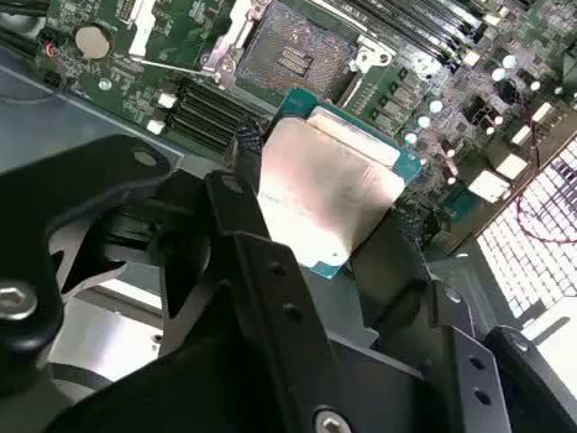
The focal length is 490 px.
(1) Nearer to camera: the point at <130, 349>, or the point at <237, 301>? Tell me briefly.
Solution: The point at <237, 301>, by the look of it.
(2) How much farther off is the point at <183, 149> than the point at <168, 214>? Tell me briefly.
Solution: 23.7 cm more distance.
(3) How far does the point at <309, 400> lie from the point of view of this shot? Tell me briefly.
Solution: Maybe 6.4 cm.
